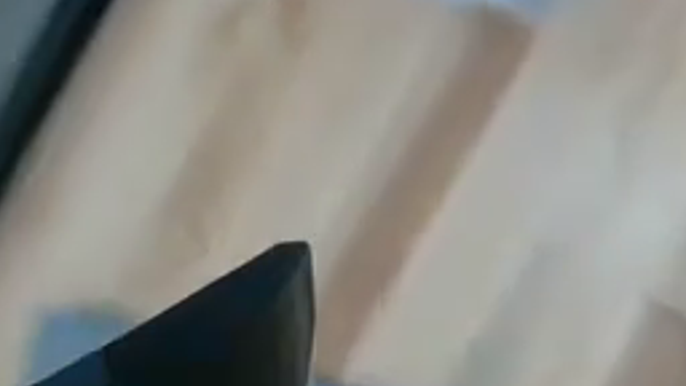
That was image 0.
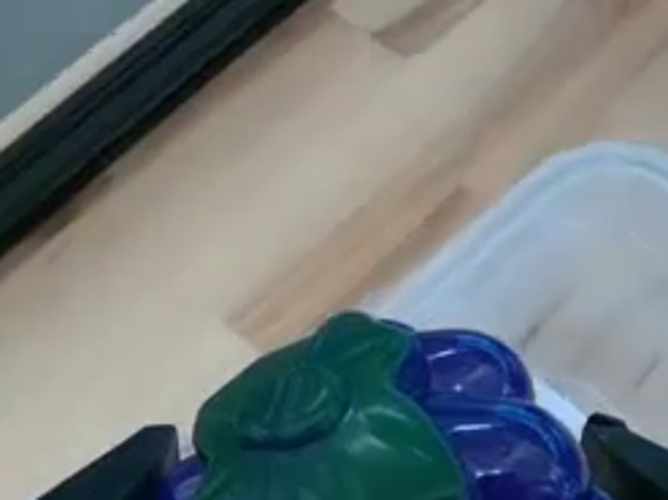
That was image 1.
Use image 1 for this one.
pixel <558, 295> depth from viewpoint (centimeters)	28.2
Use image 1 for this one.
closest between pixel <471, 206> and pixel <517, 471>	pixel <517, 471>
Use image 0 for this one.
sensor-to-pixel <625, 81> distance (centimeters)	32.3
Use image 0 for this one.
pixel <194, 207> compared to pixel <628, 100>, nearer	pixel <628, 100>
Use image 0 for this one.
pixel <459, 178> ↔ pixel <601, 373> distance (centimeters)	9.5
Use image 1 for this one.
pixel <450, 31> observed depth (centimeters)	32.9
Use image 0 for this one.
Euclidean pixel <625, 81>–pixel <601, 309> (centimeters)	8.7
